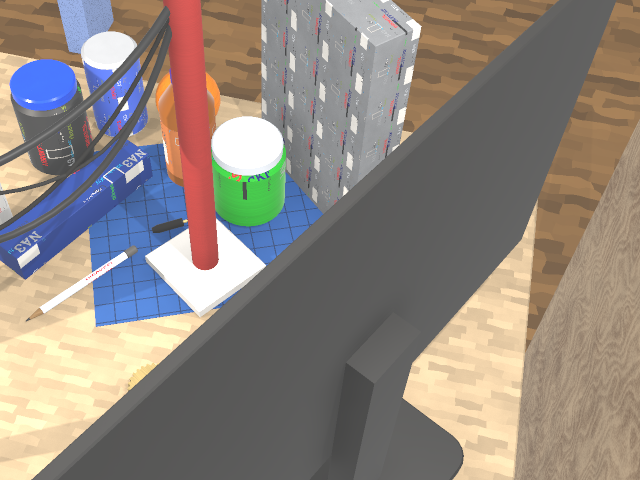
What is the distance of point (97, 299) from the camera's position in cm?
94.4

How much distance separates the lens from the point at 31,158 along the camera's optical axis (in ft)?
3.395

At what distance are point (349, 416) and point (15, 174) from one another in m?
0.598

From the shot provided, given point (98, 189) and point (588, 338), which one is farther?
point (588, 338)

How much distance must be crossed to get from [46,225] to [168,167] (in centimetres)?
16.5

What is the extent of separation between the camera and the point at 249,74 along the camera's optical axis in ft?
7.792

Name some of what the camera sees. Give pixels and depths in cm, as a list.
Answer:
- pencil (84, 282): 94.7 cm
- can (100, 67): 99.5 cm

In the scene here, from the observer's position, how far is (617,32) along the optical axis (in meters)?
2.570

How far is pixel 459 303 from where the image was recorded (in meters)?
0.808

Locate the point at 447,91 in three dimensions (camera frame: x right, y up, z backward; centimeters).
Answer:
(35.2, 41.0, -237.6)

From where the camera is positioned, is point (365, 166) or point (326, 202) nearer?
point (365, 166)

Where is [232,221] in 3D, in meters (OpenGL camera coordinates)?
(-0.102, 0.022, -1.007)

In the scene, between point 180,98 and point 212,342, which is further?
point 180,98

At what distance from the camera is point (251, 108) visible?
1135 mm

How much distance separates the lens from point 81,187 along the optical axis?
74.0cm

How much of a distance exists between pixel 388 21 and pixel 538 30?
0.913 ft

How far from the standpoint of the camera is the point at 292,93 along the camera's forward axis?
3.135 ft

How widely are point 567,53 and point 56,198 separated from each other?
0.601 meters
